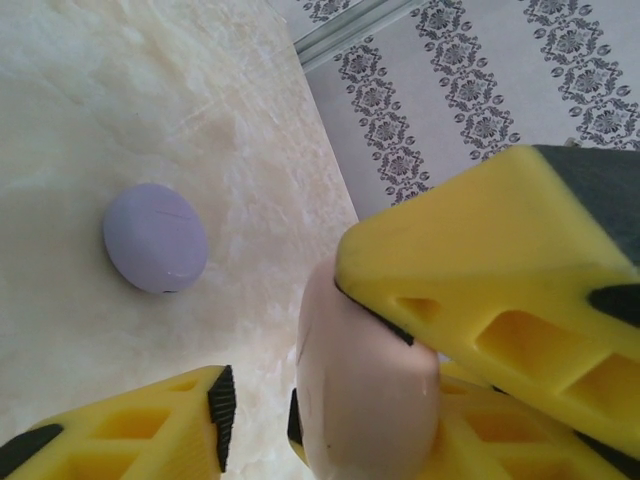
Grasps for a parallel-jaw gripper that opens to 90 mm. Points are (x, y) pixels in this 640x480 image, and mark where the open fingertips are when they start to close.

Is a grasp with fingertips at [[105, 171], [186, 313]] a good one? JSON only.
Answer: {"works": true}

